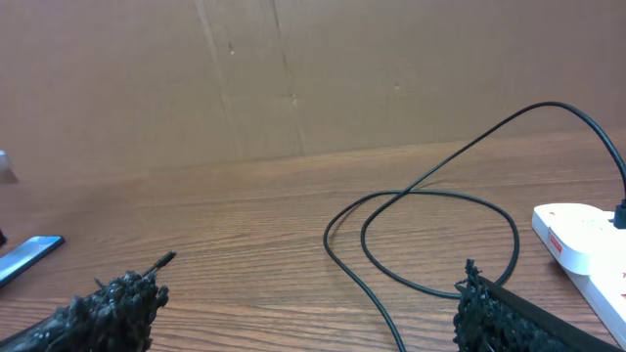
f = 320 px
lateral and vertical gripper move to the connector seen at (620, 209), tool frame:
Right: 0.245 m / down: 0.058 m.
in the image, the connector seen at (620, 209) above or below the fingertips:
Above.
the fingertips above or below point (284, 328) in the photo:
Above.
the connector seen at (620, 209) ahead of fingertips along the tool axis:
0.146 m.
